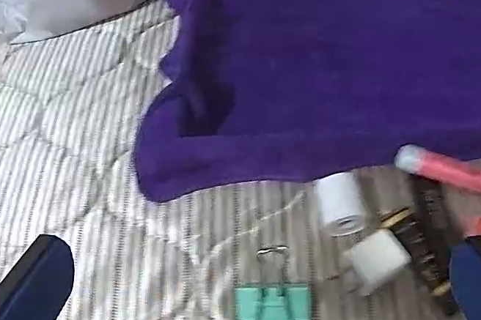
Q1. If you scatter-plot the objects' pixel coordinates on matplotlib's default y-up axes without inverting them, which of the white roll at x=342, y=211 or the green binder clip is plotted lower?
A1. The white roll

Q2. To slide the white roll away from the centre of the photo, which side of it should you push on, right or left?
A2. Left

